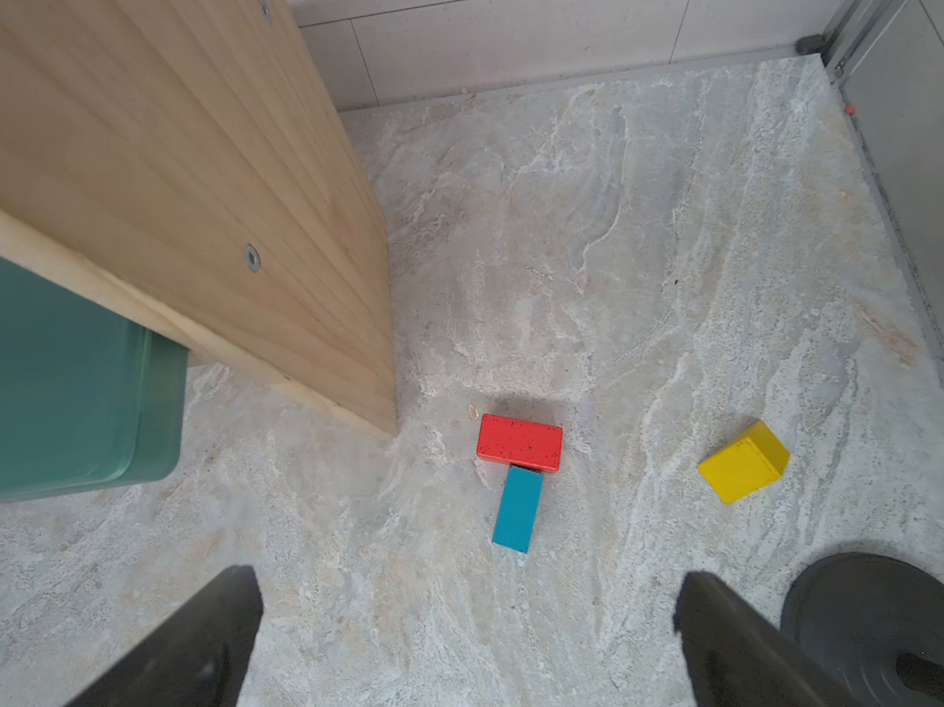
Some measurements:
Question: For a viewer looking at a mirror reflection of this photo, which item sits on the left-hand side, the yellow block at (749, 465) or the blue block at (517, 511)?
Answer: the yellow block

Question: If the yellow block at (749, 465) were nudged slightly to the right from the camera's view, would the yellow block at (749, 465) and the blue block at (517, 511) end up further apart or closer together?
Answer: further apart

